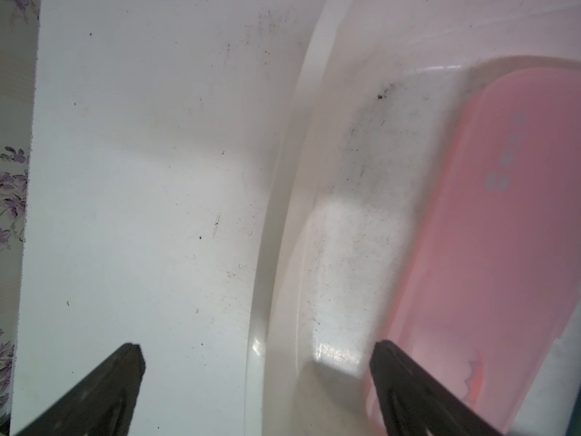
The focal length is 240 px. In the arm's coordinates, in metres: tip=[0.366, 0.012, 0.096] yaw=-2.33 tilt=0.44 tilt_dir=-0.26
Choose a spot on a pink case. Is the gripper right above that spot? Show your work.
Pink case: at (517, 226)
Where the gripper would land: (264, 337)
Offset right in the picture ≈ 0.139 m
Offset up in the picture ≈ 0.040 m
Picture right, in the arm's axes = (cos(yaw), sin(yaw)) = (cos(-2.33), sin(-2.33)) = (-0.688, -0.725)
Picture up, in the arm's axes = (-sin(yaw), cos(yaw)) = (0.725, -0.688)
Move = offset right × picture right + offset up × picture up = 0.139 × (-0.688, -0.725) + 0.040 × (0.725, -0.688) = (-0.067, -0.128) m
Goal = tip + move = (0.366, 0.012) + (-0.067, -0.128) = (0.299, -0.116) m
Distance to move = √((-0.067)² + (-0.128)²) = 0.144 m
Lined up (within 0.02 m)? 0.144 ≥ 0.02, so no
